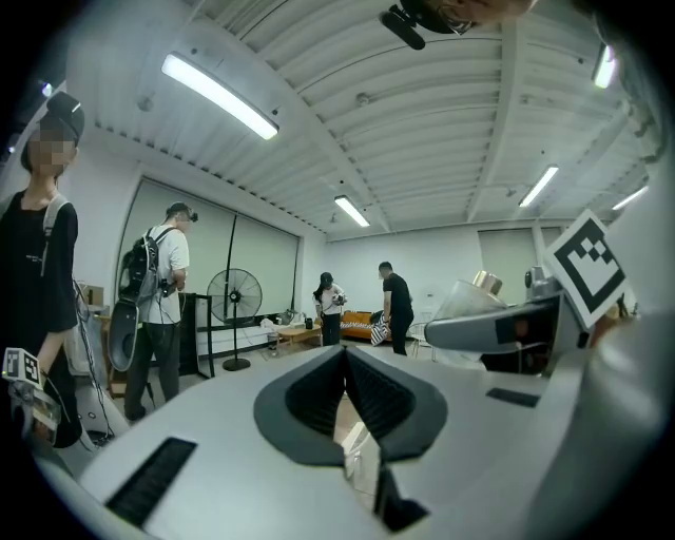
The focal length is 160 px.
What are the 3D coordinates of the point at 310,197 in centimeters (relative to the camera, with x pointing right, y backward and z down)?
(-54.1, -279.3, -134.5)

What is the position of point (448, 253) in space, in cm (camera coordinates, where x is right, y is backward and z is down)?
(246.5, -317.7, -36.2)

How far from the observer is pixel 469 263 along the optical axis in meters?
2.94

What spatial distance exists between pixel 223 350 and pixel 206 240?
1774 mm

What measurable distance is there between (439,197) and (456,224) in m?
0.97

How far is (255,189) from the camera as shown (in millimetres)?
2446

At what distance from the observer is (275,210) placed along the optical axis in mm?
3105

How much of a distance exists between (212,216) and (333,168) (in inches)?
83.83

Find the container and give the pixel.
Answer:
[474,307]

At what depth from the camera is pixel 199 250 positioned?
79.37 inches

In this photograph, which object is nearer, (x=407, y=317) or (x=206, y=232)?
(x=407, y=317)

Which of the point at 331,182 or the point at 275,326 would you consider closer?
the point at 331,182

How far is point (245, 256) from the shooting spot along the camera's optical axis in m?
2.75

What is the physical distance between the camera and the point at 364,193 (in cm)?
234.9

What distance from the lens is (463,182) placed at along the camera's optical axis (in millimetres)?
2001

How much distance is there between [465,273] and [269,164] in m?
4.19

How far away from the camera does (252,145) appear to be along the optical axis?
4.967 feet

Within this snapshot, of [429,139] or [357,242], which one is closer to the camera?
[429,139]
